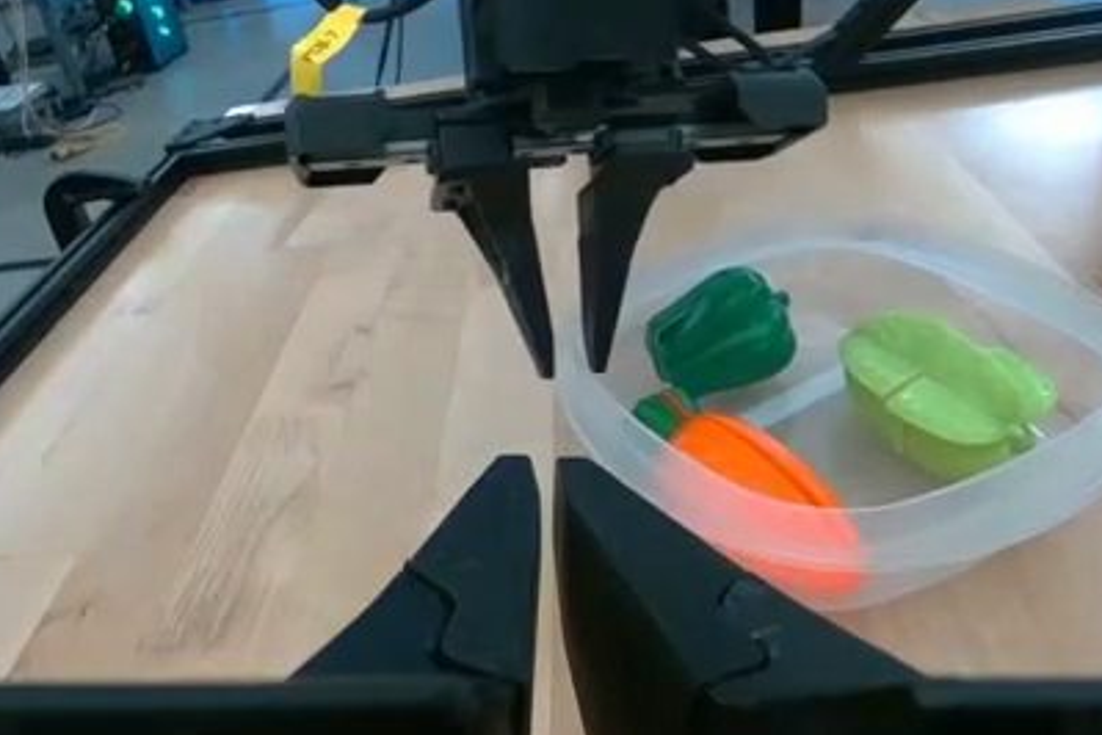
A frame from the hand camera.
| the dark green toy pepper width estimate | 2.2 inches |
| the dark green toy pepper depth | 13.7 inches |
